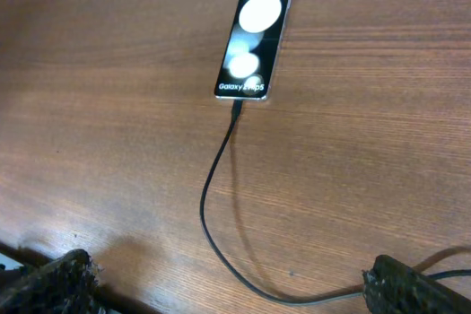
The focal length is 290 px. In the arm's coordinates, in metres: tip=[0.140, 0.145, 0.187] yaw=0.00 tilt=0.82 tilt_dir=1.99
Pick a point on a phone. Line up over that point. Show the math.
Phone: at (248, 63)
Going straight down, the gripper lands at: (320, 256)
Offset right in the picture ≈ -0.068 m
Offset up in the picture ≈ 0.226 m
Picture right, in the arm's axes = (cos(yaw), sin(yaw)) = (cos(0.00), sin(0.00)) = (1.000, 0.000)
Picture up, in the arm's axes = (-sin(yaw), cos(yaw)) = (0.000, 1.000)
Move = offset right · picture right + offset up · picture up = -0.068 · (1.000, 0.000) + 0.226 · (0.000, 1.000) = (-0.068, 0.226) m
Goal = tip + move = (0.140, 0.145) + (-0.068, 0.226) = (0.072, 0.371) m
Length of the move = √((-0.068)² + 0.226²) = 0.236 m
Already lined up (within 0.02 m)? 0.236 ≥ 0.02, so no
